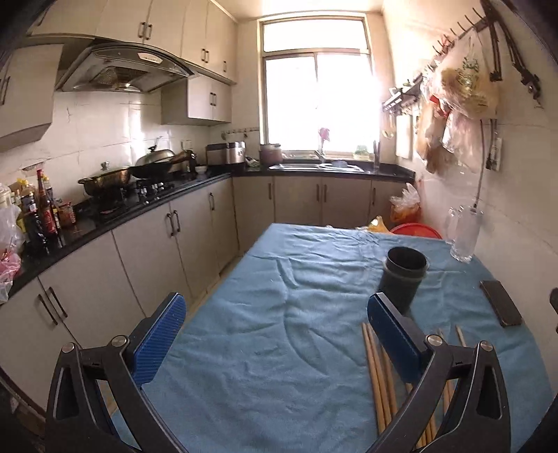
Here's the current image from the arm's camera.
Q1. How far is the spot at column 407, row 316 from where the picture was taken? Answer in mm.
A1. Approx. 317 mm.

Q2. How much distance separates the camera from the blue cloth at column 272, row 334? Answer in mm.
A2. Approx. 309 mm.

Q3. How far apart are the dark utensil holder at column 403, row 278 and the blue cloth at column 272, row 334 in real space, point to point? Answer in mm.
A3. Approx. 225 mm.

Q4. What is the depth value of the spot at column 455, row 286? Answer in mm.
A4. Approx. 364 mm.

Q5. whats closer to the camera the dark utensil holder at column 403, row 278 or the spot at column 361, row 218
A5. The dark utensil holder at column 403, row 278.

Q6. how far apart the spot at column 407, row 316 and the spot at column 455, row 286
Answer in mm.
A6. Approx. 191 mm.

